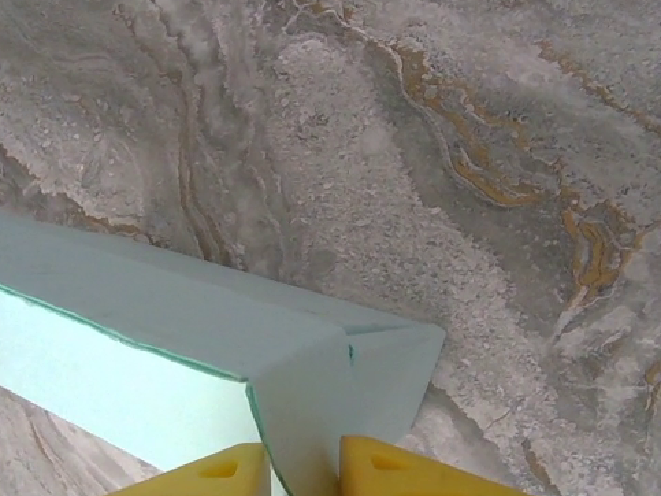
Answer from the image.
Estimate depth: point (645, 356). (in inches) Just the number.
Answer: 7.1
Between point (574, 210) and point (210, 104), what's closest to the camera?
Answer: point (574, 210)
I want to know how far point (278, 361) is from the camera. (in inches) Just the number.
Answer: 3.5
Which is nearer to the camera, would you say: point (606, 432) or point (215, 215)?
Answer: point (606, 432)
How far is point (278, 361) away from point (490, 234)? (in inches) Just the number.
Answer: 5.3
What's the camera's distance to point (490, 234)? (in inches) Just the number.
Answer: 8.0
Based on this photo, what's the distance between point (574, 210) and point (606, 432)? (in inches) Just the number.
Answer: 3.0
